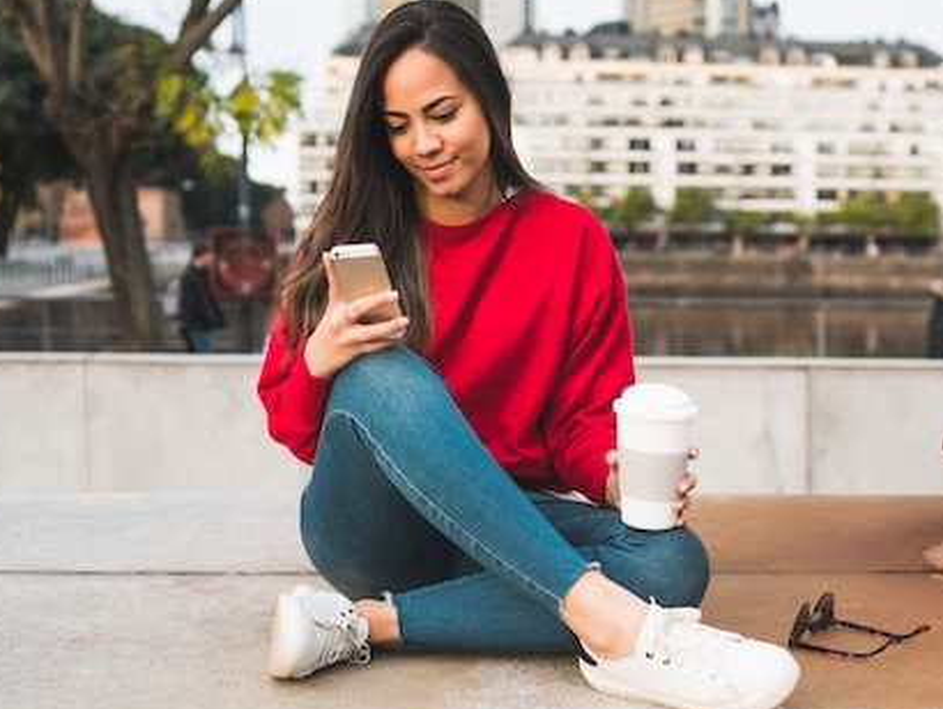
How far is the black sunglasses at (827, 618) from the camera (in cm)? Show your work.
Opposite edges: (801, 604), (930, 630)
True size ≈ 23.9 cm
Size in the image = √((930 - 801)² + (630 - 604)²) = 132 px
Focal length ≈ 1330 px
Distance = focal length × true size / size in the image = 1330 × 23.9 / 132 = 240.8 cm
